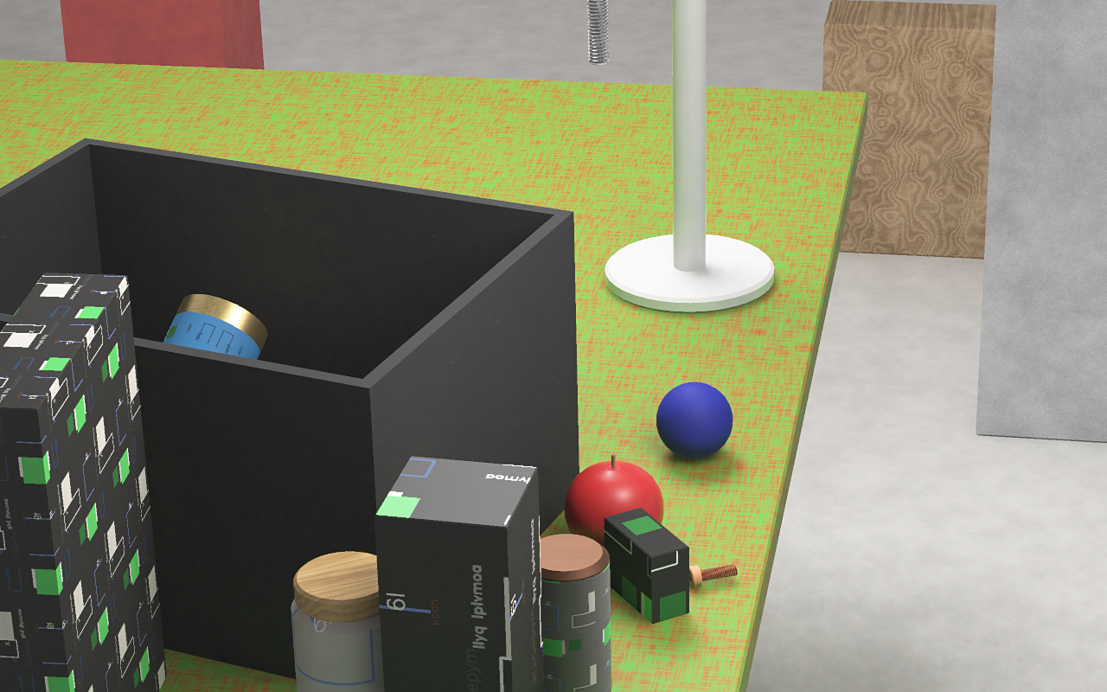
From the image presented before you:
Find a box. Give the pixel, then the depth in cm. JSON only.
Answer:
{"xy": [648, 565], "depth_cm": 177.4}

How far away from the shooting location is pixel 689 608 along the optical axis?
1.81 m

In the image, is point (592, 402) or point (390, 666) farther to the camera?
point (592, 402)

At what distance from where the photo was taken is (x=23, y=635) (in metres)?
1.52

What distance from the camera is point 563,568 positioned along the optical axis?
1.59 m

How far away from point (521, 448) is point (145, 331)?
1.198ft

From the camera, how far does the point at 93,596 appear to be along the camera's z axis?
5.175ft

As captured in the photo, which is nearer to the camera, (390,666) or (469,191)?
(390,666)

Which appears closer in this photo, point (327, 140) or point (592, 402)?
point (592, 402)

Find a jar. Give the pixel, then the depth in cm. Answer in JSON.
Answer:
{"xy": [337, 624], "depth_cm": 154.4}

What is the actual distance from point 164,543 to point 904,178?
2.46m

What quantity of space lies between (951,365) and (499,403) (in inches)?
79.94

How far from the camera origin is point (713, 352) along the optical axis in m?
2.17

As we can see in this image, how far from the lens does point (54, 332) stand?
5.090 ft

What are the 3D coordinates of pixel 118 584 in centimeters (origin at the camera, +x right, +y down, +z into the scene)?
(-26.2, 14.4, 162.8)

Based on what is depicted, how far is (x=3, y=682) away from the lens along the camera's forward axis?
1540mm

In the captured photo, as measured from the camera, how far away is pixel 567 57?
496.4 centimetres

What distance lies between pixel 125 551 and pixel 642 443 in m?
0.51

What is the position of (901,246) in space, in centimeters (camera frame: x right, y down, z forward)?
(52.6, -15.0, 408.8)
